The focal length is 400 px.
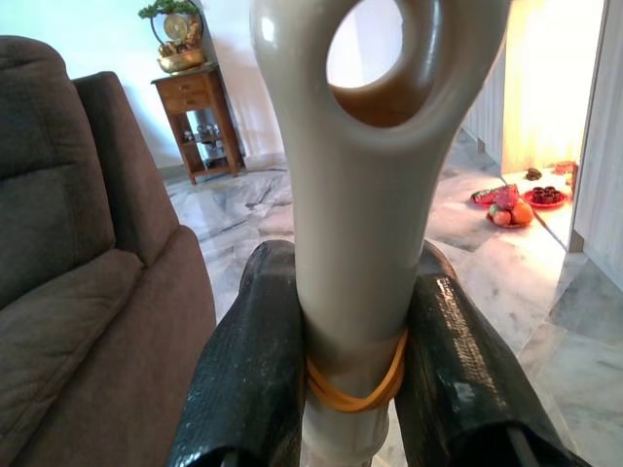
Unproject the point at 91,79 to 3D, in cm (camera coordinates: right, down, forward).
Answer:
(-45.3, -31.1, 80.1)

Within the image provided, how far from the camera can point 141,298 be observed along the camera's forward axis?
2.527ft

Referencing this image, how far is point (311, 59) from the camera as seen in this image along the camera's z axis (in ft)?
0.22

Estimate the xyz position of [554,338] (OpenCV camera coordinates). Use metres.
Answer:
(0.609, 0.269, 1.009)

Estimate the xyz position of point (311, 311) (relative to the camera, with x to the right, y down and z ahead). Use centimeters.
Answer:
(-0.1, 1.3, 6.6)

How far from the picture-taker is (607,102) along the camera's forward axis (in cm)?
99.7

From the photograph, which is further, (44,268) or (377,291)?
(44,268)

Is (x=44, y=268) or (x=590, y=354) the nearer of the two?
(x=44, y=268)

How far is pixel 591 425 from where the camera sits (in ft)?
2.64

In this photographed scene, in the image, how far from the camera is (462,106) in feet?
0.24

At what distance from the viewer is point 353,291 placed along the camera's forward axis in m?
0.06

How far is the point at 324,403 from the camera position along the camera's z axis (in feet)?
0.24

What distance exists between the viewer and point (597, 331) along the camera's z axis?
3.286 feet

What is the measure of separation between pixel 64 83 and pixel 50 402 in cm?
56.8

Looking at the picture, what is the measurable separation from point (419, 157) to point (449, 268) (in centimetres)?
2.4

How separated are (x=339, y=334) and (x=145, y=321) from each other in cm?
79.0

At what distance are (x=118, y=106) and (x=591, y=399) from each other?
117.2 cm

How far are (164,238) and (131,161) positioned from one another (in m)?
0.17

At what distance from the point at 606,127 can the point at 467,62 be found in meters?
1.22

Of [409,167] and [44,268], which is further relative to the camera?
[44,268]

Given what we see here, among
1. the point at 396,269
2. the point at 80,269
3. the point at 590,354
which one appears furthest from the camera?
the point at 590,354

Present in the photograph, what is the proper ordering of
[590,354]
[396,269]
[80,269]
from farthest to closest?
[590,354] → [80,269] → [396,269]

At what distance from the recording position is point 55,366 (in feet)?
1.79
